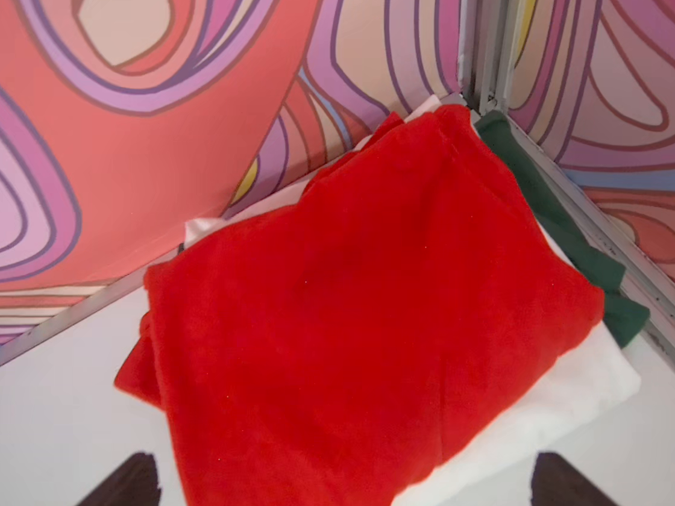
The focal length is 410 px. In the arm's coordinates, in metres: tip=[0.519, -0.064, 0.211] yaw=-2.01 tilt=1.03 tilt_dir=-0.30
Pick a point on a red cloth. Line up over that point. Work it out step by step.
Red cloth: at (352, 324)
Where the gripper would land: (398, 491)
Error right in the picture: about -0.019 m
Error up in the picture: about 0.078 m
Picture right, in the arm's axes = (cos(yaw), sin(yaw)) = (cos(-2.01), sin(-2.01)) = (-0.425, -0.905)
Picture up, in the arm's axes = (-sin(yaw), cos(yaw)) = (0.905, -0.425)
Move = error right * picture right + error up * picture up = -0.019 * (-0.425, -0.905) + 0.078 * (0.905, -0.425) = (0.079, -0.016) m
Target = tip + move = (0.519, -0.064) + (0.079, -0.016) = (0.598, -0.080) m
Distance to move = sqrt(0.079^2 + (-0.016)^2) = 0.081 m
Lined up to begin with (within 0.02 m)? 0.081 >= 0.02, so no
